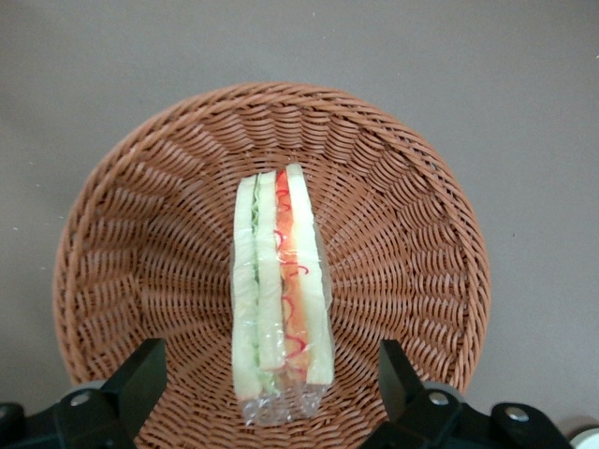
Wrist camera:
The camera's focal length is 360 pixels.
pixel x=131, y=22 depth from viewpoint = 27.2 cm.
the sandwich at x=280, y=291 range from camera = 18.7 cm.
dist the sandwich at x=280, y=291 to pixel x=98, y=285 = 14.8 cm.
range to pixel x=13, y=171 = 27.7 cm.
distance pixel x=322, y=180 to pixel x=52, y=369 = 26.7 cm.
